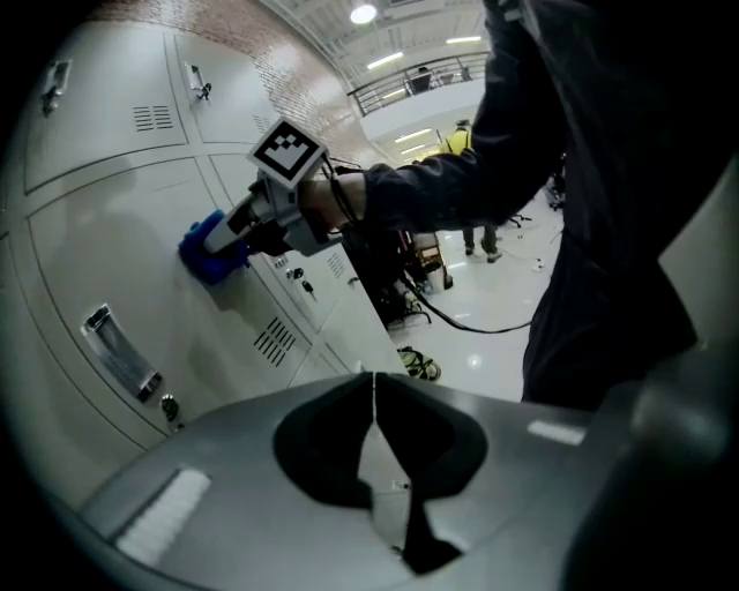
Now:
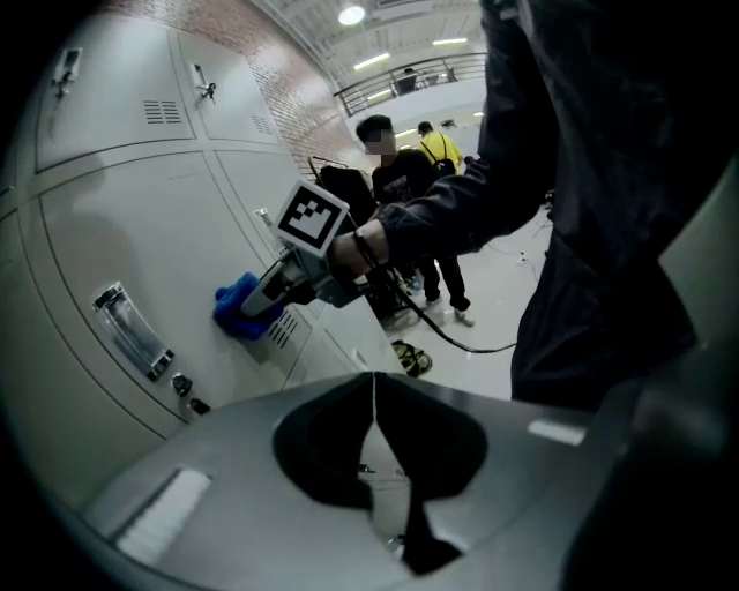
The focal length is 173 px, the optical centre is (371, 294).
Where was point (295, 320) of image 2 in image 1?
[292, 336]
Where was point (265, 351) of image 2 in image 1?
[258, 370]
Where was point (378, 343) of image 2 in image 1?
[385, 354]
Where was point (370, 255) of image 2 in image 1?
moved
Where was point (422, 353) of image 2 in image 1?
[430, 362]
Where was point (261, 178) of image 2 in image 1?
hidden
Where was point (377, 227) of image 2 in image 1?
moved
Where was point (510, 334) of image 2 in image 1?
[524, 345]
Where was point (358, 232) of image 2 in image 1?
moved
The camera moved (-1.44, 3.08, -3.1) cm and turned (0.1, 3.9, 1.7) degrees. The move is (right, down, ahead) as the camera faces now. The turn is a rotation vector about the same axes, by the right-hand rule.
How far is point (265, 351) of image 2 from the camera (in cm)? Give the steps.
Match in image 1: (258, 370)
Lens distortion: too large to triangulate
Estimated depth: about 24.1 cm
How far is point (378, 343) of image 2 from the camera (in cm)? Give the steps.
Match in image 1: (385, 354)
Lens distortion: small
Without the rotation = (385, 354) rotated by (-0.1, -3.9, -1.7) degrees = (375, 354)
Parallax in y = 354 - 343 = 11 px
Pixels from centre = 354 - 294 = 60 px
Depth = (focal length * move down - pixels from centre * move ahead) / parallax = (173 * 3.08 - 60 * (-3.1)) / 11 = (532.84 - (-186)) / 11 = 718.84 / 11 = 65.3 cm
